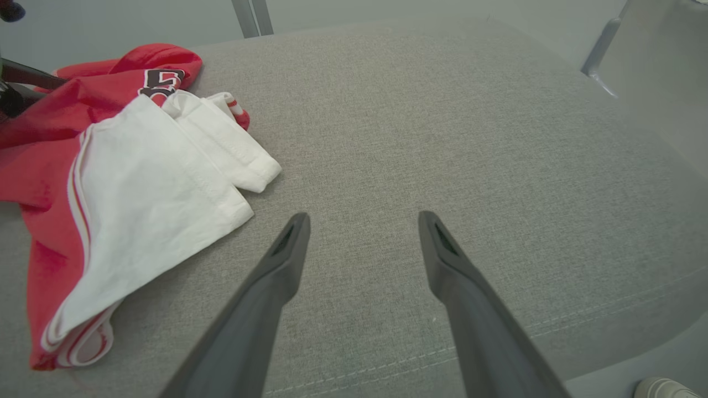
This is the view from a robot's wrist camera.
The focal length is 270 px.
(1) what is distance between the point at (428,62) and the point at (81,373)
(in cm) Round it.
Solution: 42
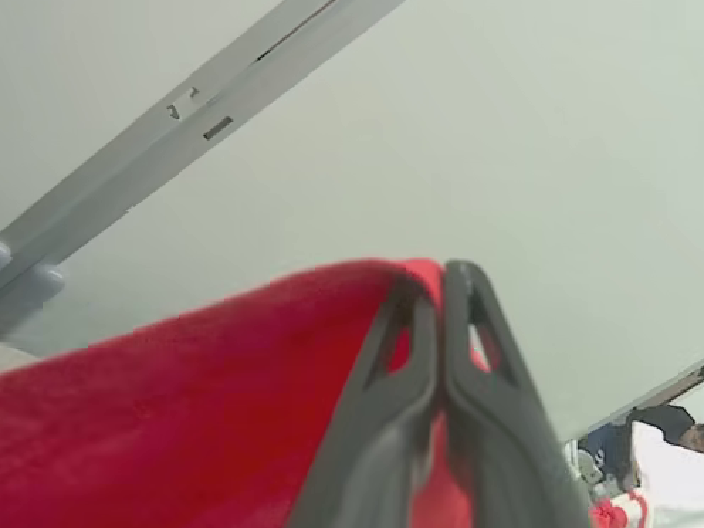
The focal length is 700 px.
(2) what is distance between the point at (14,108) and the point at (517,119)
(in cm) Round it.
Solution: 52
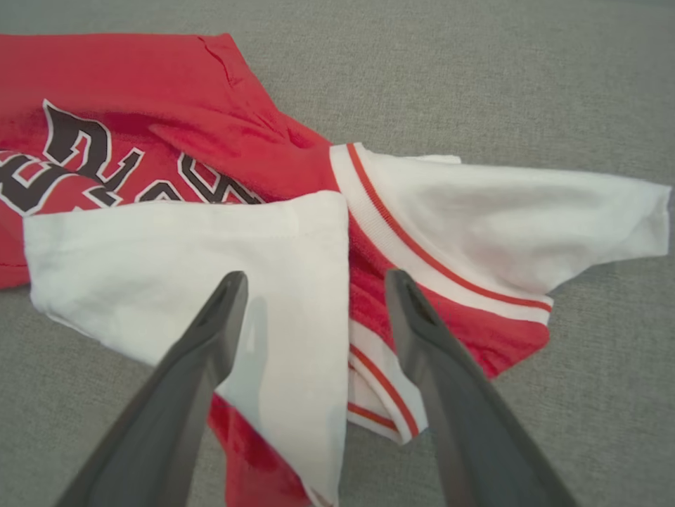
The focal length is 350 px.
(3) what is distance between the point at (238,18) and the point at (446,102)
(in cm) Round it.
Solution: 19
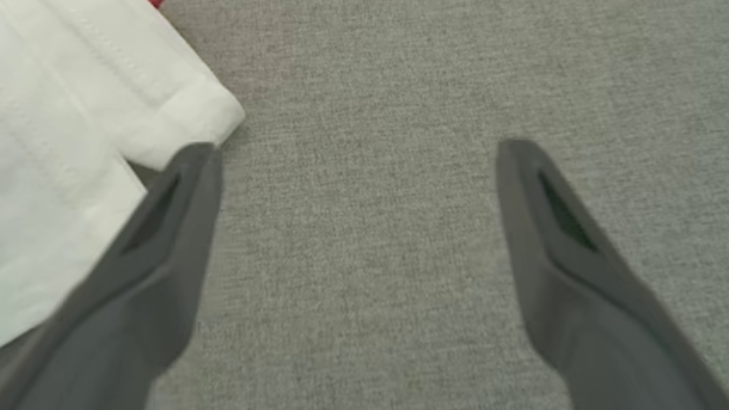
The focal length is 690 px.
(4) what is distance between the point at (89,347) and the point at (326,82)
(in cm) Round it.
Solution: 17
